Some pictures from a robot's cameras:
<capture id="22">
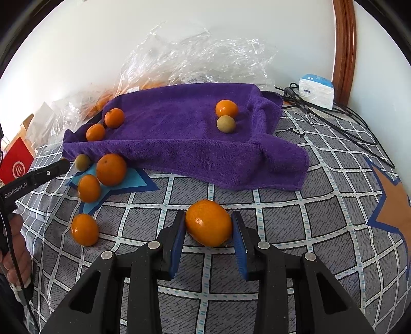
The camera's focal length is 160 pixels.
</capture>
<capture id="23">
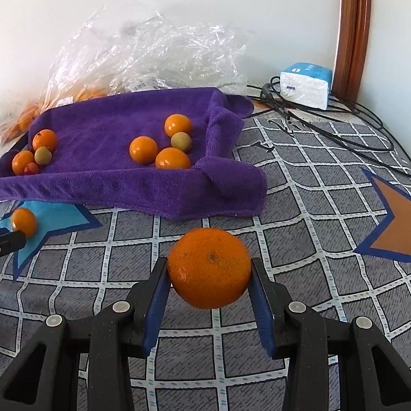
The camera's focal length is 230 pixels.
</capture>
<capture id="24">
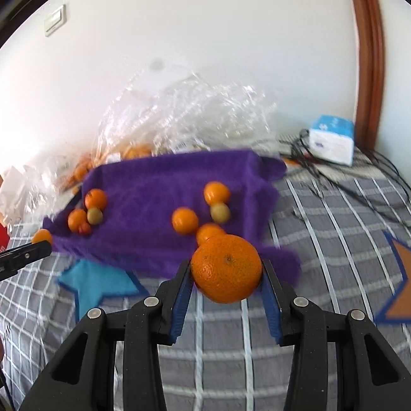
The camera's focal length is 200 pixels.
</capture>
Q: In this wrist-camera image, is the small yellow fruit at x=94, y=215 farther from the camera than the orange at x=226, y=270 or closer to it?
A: Farther
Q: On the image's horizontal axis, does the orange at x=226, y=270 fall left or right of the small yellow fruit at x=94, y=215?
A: Right
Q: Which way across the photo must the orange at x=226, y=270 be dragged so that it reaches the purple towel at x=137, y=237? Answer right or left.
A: Left
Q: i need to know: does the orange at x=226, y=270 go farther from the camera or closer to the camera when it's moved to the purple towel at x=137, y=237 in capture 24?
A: Farther
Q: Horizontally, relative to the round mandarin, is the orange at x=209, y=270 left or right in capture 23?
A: Right
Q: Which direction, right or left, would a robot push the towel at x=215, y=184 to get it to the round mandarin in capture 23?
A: Left
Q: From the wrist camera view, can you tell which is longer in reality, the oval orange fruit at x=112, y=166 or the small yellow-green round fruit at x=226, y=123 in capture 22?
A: The oval orange fruit
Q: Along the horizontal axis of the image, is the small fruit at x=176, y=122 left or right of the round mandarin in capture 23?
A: Right
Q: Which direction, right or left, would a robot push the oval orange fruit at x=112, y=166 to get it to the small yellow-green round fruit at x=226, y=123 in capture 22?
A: Right
